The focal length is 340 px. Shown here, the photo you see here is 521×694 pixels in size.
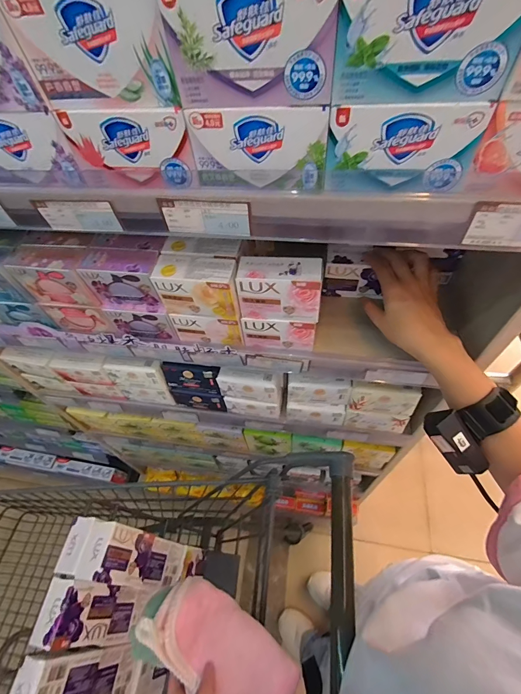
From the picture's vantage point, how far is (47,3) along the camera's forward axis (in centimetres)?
19.4

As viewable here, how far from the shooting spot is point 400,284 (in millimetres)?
398

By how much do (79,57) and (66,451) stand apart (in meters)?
1.202

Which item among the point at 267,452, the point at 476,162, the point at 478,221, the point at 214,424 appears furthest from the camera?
the point at 267,452

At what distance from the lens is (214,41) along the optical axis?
0.193 metres

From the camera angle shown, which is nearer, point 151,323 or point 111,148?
point 111,148

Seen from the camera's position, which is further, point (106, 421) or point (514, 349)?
point (514, 349)

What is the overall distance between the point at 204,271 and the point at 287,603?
3.971 ft

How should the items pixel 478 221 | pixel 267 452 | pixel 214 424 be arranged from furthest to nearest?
pixel 267 452 > pixel 214 424 > pixel 478 221

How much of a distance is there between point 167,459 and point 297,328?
2.592ft

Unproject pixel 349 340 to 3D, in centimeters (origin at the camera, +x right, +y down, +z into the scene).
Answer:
(12.1, -0.9, 46.0)

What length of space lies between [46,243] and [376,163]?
38.6 cm

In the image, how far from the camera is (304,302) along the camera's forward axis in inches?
14.51

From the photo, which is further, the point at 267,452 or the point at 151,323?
the point at 267,452

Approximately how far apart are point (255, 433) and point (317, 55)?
0.650 metres

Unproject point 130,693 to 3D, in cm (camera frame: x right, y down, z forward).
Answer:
(-18.5, 49.3, 48.0)

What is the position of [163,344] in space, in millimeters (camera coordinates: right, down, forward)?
(-135, -4, 471)

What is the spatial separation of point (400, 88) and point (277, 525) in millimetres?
1347

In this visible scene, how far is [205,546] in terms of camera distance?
881 millimetres

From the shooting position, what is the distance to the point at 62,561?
0.436m

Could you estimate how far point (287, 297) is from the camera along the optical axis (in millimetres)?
365

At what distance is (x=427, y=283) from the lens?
0.396m

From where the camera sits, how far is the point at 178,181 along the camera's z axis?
271 mm
